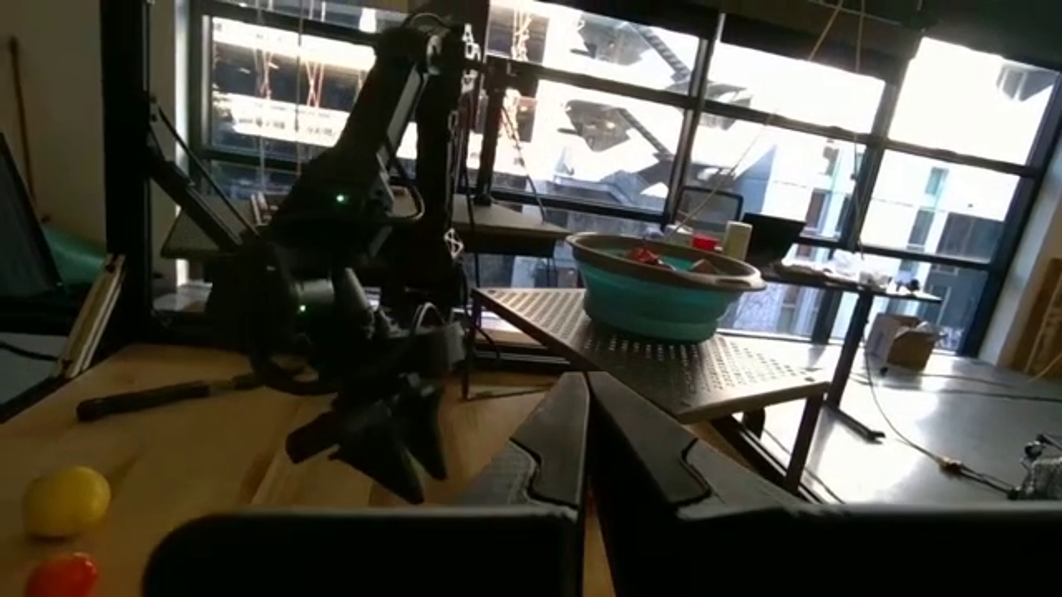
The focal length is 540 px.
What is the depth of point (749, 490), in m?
0.061
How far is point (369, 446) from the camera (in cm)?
40.2
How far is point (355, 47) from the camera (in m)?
3.196
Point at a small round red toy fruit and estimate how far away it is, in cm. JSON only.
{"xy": [57, 569], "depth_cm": 30.0}
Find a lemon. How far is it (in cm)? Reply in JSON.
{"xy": [68, 495], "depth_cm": 34.7}
